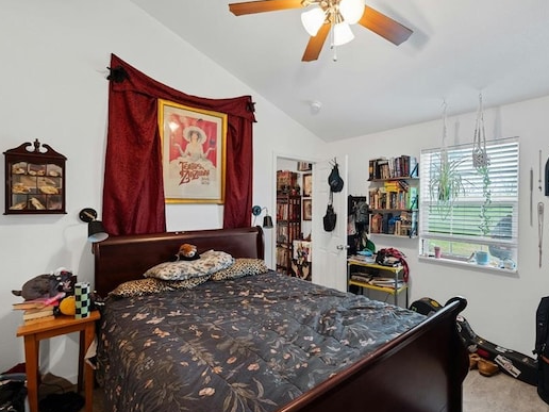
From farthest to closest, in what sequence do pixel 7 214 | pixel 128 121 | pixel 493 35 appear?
pixel 128 121, pixel 7 214, pixel 493 35

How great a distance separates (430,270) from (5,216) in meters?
3.90

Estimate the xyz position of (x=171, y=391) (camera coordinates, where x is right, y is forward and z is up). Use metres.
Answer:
(-0.38, 1.13, -0.69)

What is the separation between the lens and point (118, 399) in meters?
1.45

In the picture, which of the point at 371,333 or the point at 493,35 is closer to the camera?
the point at 371,333

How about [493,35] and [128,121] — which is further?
[128,121]

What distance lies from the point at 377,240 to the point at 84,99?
3.43 meters

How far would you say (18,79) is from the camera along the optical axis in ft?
7.78

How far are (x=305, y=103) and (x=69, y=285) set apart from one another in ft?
9.42

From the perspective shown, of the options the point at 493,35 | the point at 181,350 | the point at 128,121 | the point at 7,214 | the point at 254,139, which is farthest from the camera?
the point at 254,139

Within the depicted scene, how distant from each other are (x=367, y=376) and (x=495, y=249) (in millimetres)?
2575

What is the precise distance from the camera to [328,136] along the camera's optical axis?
4.17 m

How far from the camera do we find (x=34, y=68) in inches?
95.6

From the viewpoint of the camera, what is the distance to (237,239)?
3250 millimetres

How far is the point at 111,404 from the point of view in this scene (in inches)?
61.0

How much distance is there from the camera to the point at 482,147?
9.04ft

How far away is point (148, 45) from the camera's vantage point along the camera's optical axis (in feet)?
9.62

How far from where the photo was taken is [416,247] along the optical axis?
3.34 metres

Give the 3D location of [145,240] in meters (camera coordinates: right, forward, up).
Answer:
(-1.14, 2.72, -0.30)

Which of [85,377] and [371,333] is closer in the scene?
[371,333]

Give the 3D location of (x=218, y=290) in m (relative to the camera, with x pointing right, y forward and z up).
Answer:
(-0.44, 2.41, -0.68)

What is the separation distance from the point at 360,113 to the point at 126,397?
10.8 feet

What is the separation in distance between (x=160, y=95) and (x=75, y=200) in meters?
1.21
